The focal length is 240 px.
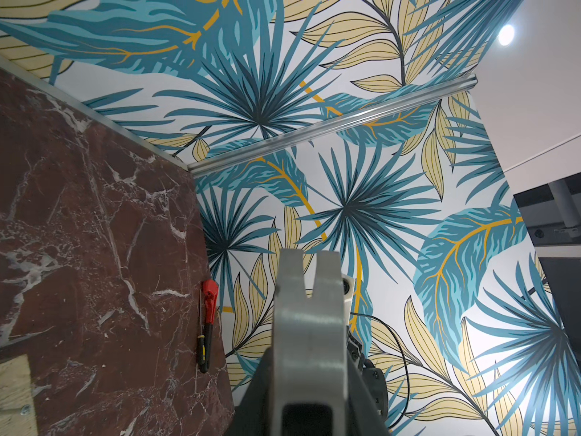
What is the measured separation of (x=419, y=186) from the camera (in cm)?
72.6

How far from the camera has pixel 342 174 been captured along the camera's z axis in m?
0.776

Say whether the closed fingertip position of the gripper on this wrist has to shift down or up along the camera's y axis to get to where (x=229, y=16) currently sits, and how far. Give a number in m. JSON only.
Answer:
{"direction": "up", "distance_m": 0.361}

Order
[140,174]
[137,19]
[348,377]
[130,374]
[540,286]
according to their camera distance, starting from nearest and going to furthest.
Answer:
[348,377]
[137,19]
[130,374]
[140,174]
[540,286]

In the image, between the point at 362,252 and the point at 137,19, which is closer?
the point at 137,19

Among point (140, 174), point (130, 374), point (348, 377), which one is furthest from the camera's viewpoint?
point (140, 174)

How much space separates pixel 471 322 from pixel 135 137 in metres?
0.991

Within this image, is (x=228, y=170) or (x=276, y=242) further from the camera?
(x=228, y=170)

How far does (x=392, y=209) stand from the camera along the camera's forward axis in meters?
0.732

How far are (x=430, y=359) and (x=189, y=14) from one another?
909 millimetres

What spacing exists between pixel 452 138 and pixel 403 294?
47.4 cm

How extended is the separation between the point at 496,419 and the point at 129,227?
1.003 metres

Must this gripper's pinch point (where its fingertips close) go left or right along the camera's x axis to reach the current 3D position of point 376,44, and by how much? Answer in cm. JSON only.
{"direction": "right", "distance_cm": 18.9}

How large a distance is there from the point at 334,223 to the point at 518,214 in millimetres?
528

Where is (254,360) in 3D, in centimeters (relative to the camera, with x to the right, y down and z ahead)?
(-10.8, 40.9, 75.8)

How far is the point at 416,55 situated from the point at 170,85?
590mm

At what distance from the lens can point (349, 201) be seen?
0.759 m

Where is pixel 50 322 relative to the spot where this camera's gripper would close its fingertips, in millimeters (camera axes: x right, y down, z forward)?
(-317, 77, 245)

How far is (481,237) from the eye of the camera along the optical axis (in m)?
0.674

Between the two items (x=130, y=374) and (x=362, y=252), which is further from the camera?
(x=362, y=252)

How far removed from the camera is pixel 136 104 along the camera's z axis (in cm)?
53.7

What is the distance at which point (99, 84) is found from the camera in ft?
1.549

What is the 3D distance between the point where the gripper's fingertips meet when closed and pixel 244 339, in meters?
0.755

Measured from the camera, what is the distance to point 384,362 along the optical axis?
0.687 meters

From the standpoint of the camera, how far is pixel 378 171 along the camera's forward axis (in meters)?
0.755

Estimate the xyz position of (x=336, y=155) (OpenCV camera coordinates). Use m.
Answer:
(0.152, -0.190, 0.789)

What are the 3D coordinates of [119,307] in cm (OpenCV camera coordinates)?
(-29.1, 14.4, 44.1)
